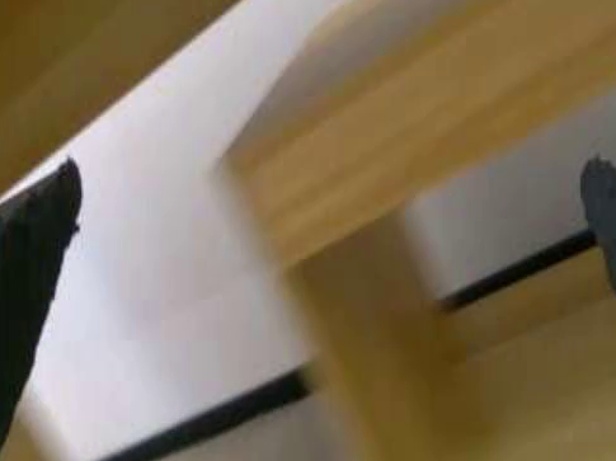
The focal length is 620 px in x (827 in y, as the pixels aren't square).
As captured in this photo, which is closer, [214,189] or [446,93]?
[446,93]

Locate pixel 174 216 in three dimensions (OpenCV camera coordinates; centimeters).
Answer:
(-22.9, -1.8, 104.0)

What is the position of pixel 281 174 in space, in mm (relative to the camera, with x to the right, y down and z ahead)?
(-22, -33, 485)

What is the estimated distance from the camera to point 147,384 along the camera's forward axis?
1.166m

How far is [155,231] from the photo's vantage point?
41.52 inches

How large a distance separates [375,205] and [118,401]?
868mm

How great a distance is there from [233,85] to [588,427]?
0.598 m

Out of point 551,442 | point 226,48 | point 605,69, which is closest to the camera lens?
point 605,69

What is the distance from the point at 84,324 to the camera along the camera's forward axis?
1.141m

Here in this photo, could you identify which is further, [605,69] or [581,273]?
[581,273]

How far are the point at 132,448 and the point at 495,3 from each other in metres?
1.042

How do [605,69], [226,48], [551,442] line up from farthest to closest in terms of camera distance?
1. [226,48]
2. [551,442]
3. [605,69]

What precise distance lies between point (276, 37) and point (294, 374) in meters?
0.460

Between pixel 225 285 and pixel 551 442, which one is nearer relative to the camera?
pixel 551 442

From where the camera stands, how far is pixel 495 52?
17.01 inches

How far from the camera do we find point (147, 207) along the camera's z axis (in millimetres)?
1041

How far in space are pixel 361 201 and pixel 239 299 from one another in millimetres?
626

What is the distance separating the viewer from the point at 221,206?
1025 mm

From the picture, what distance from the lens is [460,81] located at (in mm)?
443

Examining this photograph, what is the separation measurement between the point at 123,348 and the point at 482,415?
68.1 centimetres

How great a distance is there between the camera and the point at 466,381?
0.803 metres

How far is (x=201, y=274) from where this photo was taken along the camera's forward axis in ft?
3.516

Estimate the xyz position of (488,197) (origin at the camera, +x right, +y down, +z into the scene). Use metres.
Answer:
(0.276, -0.039, 0.956)
